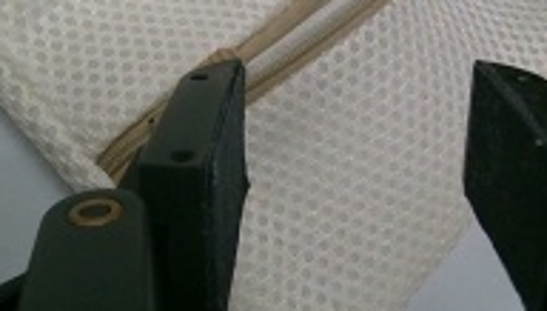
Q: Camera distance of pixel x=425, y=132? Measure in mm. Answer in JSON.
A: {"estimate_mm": 185}
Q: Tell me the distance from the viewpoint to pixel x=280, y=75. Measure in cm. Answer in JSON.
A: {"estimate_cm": 17.7}
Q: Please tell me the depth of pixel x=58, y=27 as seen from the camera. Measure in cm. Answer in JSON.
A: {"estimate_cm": 16.6}
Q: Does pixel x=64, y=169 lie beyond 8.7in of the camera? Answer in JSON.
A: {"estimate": false}
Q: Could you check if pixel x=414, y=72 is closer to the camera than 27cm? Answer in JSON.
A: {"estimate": true}
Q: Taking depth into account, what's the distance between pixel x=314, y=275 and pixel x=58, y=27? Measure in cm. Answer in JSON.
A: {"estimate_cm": 9.6}
